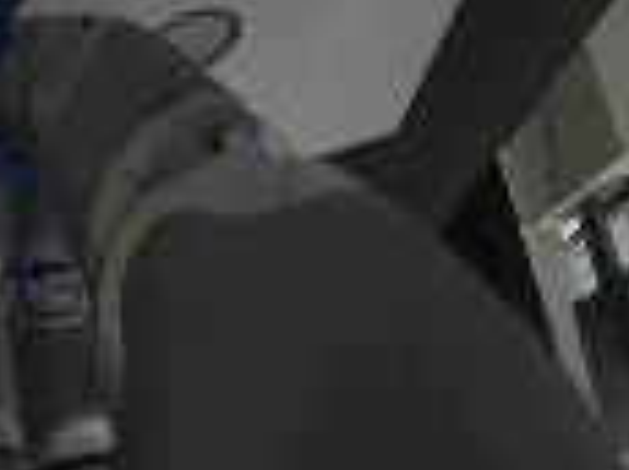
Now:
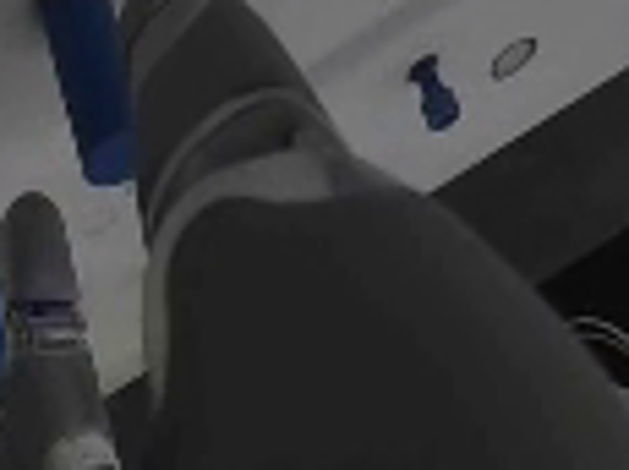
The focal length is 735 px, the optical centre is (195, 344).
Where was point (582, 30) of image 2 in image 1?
[324, 41]
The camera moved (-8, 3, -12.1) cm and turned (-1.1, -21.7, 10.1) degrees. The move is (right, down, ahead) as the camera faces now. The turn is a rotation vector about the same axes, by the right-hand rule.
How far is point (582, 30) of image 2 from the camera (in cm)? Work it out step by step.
Same point in image 1: (324, 41)
Lens distortion: too large to triangulate
Depth: about 28.9 cm
